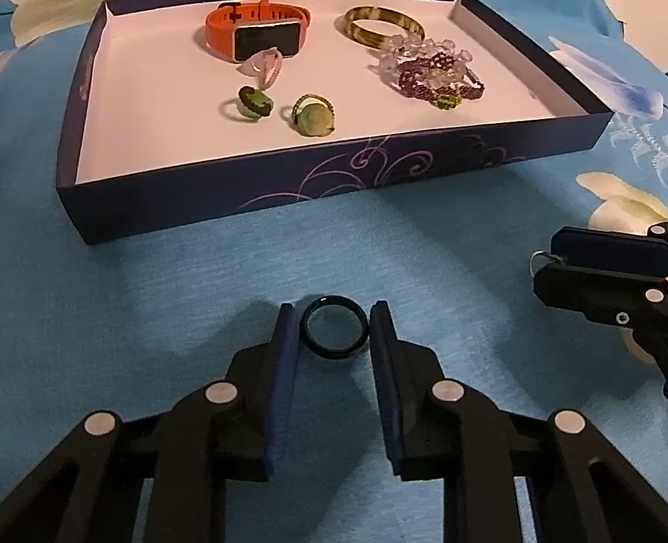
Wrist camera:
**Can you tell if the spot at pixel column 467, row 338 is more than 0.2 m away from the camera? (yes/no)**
no

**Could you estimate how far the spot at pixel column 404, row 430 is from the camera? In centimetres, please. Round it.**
8

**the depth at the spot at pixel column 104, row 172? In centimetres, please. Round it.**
15

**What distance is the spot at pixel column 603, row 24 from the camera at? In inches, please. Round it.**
17

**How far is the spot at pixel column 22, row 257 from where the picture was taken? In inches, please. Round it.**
5

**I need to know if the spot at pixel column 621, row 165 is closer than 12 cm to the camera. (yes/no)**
no

